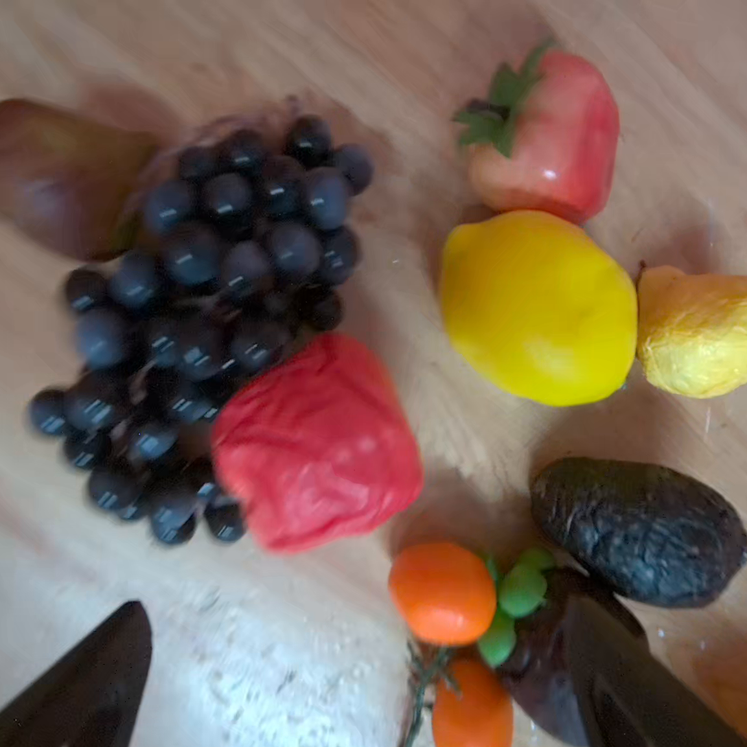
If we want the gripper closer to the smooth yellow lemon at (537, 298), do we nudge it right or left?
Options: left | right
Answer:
right
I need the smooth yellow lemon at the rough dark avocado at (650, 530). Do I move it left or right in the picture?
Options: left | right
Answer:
right
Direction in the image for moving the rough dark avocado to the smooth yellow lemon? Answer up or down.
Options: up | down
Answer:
up
